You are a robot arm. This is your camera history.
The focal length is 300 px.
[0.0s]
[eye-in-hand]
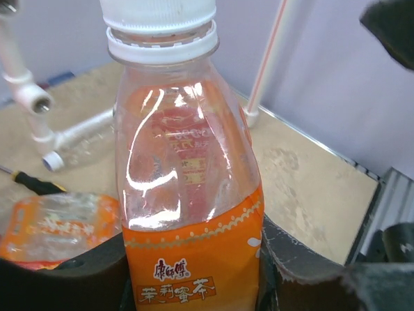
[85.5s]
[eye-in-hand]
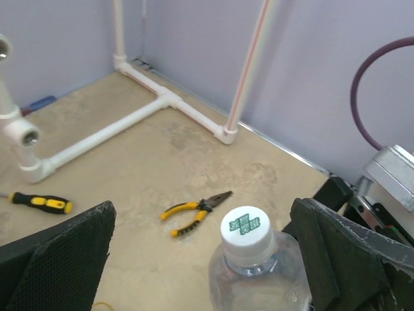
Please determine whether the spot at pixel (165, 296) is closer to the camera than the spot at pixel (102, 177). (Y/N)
Y

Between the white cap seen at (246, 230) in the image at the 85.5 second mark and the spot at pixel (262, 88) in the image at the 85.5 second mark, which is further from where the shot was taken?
Measured from the camera, the farther of the spot at pixel (262, 88) in the image at the 85.5 second mark and the white cap seen at (246, 230) in the image at the 85.5 second mark is the spot at pixel (262, 88) in the image at the 85.5 second mark.

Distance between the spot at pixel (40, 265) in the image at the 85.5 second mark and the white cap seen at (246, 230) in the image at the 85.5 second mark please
The distance from the spot at pixel (40, 265) in the image at the 85.5 second mark to the white cap seen at (246, 230) in the image at the 85.5 second mark is 0.113m.

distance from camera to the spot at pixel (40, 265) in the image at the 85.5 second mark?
The depth of the spot at pixel (40, 265) in the image at the 85.5 second mark is 0.081m.

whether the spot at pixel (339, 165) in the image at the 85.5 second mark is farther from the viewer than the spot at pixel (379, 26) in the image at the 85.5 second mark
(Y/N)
Y

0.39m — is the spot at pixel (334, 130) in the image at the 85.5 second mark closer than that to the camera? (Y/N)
N

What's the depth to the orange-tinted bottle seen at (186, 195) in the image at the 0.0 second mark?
The distance from the camera to the orange-tinted bottle seen at (186, 195) in the image at the 0.0 second mark comes out to 0.083m.

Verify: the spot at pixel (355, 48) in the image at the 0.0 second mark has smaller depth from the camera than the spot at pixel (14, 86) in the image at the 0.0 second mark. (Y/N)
N

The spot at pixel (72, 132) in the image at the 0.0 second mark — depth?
By my estimate, the spot at pixel (72, 132) in the image at the 0.0 second mark is 0.571m from the camera.

